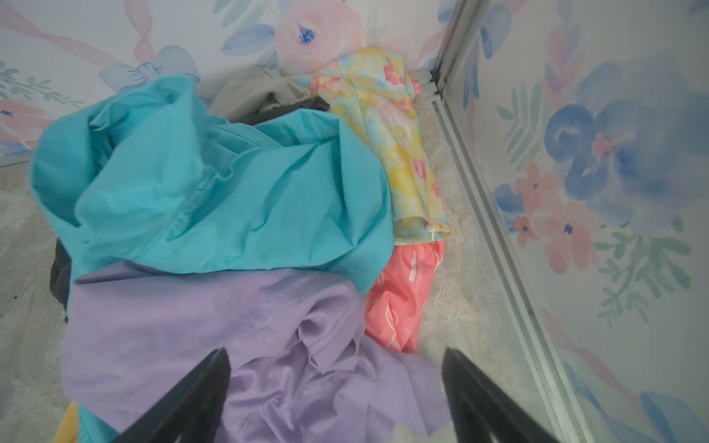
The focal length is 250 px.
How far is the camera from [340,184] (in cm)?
26.1

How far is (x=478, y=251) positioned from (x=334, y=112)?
0.913 ft

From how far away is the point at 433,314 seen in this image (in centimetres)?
33.8

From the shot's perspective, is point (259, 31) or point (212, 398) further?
point (259, 31)

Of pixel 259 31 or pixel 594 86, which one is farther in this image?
pixel 259 31

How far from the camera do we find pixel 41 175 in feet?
0.658

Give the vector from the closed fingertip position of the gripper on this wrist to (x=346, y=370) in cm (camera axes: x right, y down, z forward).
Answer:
(1.3, 9.8, 17.0)

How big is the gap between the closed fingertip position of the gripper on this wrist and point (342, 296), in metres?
0.141

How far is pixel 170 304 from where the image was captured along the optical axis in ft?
0.641

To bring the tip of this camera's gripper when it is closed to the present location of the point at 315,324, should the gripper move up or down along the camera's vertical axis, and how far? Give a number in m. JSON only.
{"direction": "down", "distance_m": 0.035}

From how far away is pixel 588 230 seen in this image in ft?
0.951

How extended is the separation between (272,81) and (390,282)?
0.299 metres

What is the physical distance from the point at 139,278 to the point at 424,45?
0.527 meters

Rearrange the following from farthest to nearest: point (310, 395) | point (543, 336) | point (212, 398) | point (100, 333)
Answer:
point (543, 336), point (310, 395), point (100, 333), point (212, 398)

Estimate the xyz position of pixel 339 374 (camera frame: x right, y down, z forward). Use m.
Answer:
(0.004, 0.152, 0.264)

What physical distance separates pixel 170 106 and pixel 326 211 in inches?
5.75

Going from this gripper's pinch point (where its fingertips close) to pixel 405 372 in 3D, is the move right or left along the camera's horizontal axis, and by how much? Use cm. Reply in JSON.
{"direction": "right", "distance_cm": 7.6}

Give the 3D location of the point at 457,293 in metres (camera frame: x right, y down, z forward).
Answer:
(0.169, 0.094, 0.345)

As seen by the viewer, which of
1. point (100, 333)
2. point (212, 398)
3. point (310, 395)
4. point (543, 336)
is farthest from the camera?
point (543, 336)

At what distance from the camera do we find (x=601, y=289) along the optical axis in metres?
0.286

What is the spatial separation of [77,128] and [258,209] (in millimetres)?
186

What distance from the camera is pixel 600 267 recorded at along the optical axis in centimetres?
28.4

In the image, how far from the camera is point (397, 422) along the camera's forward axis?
0.890ft

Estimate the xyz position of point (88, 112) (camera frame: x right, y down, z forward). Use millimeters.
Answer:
(-232, -97, 233)

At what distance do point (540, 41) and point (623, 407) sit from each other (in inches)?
16.32

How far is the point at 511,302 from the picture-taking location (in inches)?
14.22

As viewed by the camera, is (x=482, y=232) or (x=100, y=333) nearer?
(x=100, y=333)
